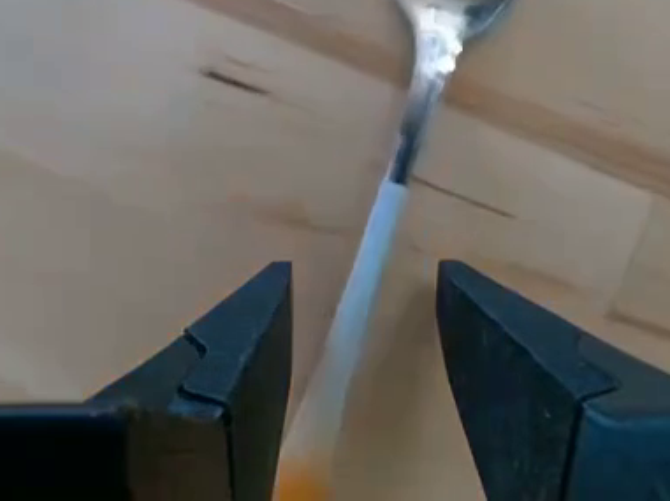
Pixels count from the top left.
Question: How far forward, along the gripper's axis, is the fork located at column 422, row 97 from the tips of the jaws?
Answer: Approximately 0.6 in

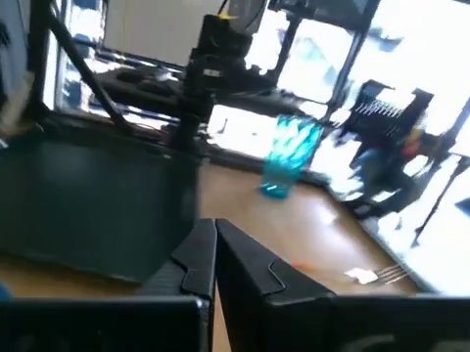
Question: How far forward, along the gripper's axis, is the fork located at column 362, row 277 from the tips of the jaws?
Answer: Approximately 11.2 in

